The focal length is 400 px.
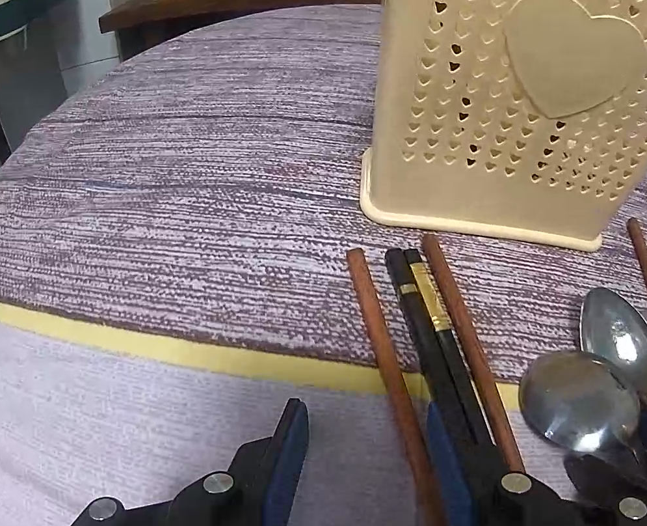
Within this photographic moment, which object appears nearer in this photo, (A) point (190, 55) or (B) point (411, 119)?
(B) point (411, 119)

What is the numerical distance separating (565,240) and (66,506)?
0.816 feet

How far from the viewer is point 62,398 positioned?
126 mm

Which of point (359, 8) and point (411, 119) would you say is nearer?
point (411, 119)

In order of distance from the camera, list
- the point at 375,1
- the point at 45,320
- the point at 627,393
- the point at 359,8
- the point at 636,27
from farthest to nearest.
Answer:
the point at 375,1 > the point at 359,8 > the point at 45,320 > the point at 627,393 > the point at 636,27

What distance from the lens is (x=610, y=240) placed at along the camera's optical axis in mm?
185

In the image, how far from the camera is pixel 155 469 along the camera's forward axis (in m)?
0.11

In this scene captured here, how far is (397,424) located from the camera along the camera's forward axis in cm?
12.3

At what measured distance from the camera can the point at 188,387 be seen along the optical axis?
0.433ft

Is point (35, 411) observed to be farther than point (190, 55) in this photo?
No

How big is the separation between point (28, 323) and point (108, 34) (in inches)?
31.75

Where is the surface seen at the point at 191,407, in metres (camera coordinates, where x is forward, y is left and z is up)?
(0.127, 0.047, -0.049)

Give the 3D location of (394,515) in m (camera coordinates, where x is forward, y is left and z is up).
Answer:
(0.104, -0.020, -0.077)

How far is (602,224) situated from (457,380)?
12.1 centimetres

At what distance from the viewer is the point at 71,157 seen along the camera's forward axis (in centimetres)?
23.0

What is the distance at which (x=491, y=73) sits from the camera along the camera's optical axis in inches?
4.75

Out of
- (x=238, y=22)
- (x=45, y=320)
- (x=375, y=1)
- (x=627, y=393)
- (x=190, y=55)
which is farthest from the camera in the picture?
(x=375, y=1)

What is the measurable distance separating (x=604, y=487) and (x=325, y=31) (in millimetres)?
436

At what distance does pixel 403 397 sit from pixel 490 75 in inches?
4.61

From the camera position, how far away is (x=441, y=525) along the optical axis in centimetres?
10.0

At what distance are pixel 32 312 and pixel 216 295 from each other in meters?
0.10

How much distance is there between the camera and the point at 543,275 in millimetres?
166

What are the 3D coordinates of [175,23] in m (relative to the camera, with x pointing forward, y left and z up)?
(0.636, 0.296, 0.467)
